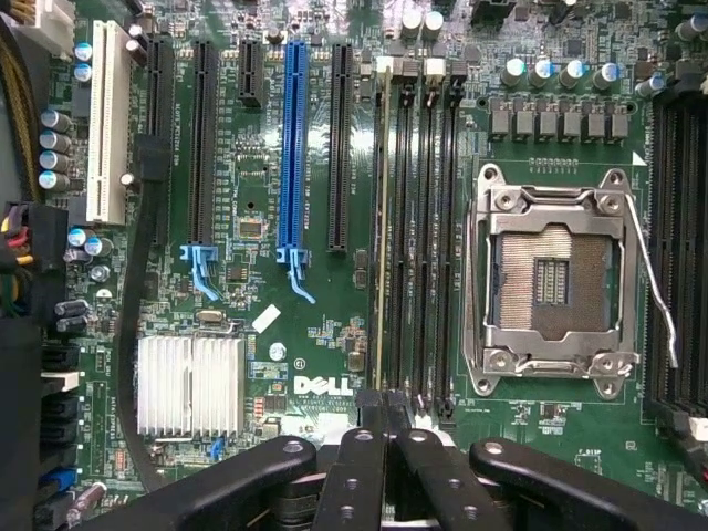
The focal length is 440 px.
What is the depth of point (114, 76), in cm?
18.4
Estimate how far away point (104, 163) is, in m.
0.184
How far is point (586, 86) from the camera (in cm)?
19.4
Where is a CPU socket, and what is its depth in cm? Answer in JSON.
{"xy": [551, 251], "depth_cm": 19.1}
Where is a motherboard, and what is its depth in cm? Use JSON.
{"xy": [412, 196], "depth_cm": 19.3}
